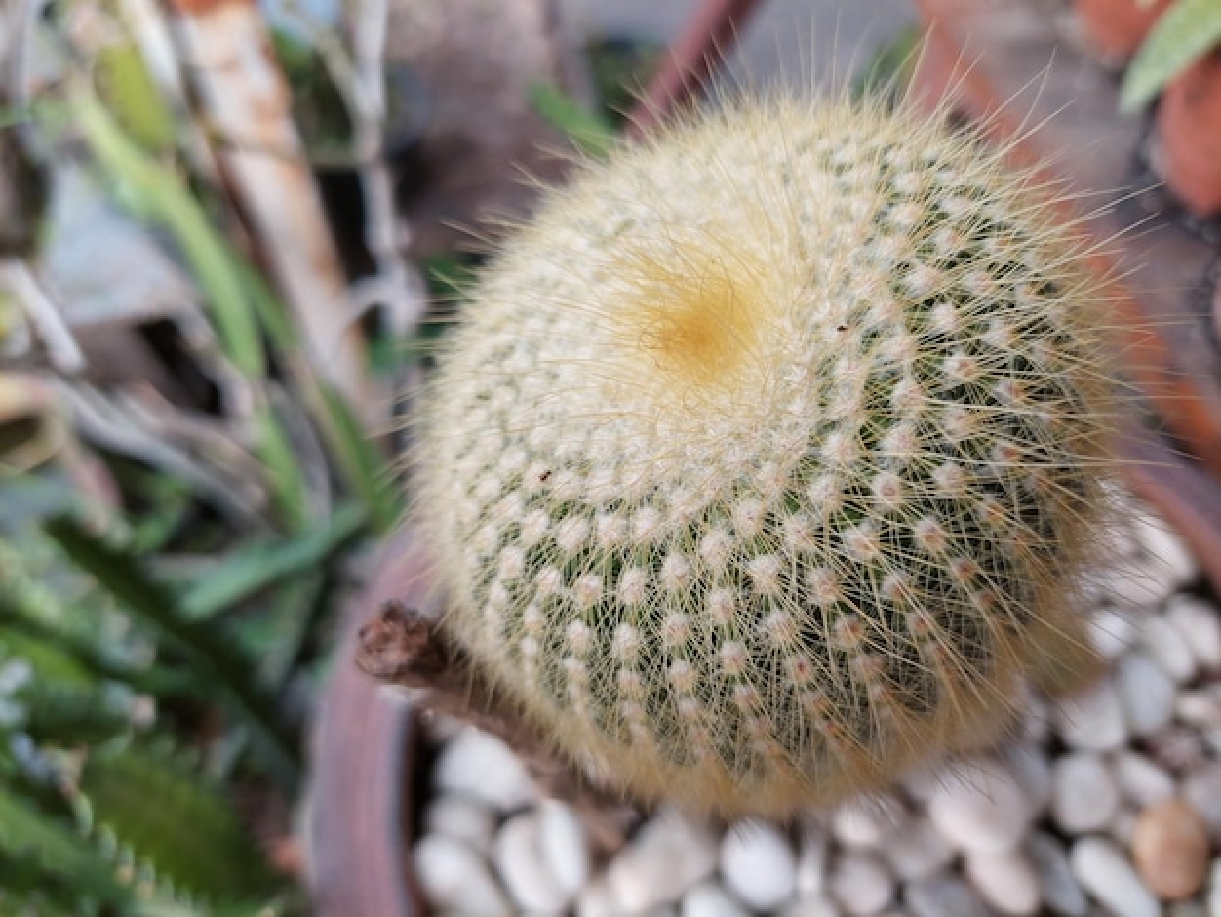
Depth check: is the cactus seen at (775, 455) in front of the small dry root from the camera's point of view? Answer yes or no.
yes
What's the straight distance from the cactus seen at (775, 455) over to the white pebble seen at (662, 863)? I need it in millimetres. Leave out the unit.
101
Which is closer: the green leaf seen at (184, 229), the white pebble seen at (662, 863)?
white pebble
